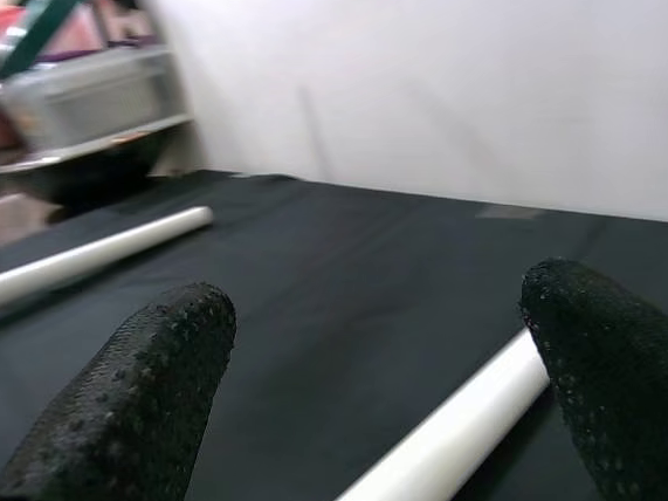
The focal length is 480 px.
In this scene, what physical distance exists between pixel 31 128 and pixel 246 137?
1.546 ft

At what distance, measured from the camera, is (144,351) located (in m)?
0.069

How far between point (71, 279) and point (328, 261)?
13.09 inches

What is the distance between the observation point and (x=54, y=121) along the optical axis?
0.895 m

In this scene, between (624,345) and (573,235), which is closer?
(624,345)

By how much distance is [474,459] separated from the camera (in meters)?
0.224

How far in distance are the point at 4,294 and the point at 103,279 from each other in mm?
104

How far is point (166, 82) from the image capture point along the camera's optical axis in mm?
997

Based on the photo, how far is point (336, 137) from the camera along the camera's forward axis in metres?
0.694

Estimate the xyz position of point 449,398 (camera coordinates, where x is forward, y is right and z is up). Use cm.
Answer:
(27.8, 6.8, -8.7)

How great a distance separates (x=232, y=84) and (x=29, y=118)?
0.433m

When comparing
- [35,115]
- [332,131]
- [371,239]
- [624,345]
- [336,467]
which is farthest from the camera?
[35,115]

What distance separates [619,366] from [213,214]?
0.683 meters

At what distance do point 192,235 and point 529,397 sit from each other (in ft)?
1.643

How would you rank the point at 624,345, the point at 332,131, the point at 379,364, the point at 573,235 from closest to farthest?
the point at 624,345, the point at 379,364, the point at 573,235, the point at 332,131

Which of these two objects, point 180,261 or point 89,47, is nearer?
point 180,261

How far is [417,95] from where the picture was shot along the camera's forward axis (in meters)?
0.538

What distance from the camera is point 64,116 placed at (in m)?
0.902

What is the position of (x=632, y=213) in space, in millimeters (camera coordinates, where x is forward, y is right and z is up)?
(412, 262, 33)

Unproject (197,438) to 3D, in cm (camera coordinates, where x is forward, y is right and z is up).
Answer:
(8.0, -2.3, -3.1)

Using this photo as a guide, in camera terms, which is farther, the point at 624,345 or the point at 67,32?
the point at 67,32

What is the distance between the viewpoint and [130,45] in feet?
3.245

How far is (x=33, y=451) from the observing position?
0.056 m
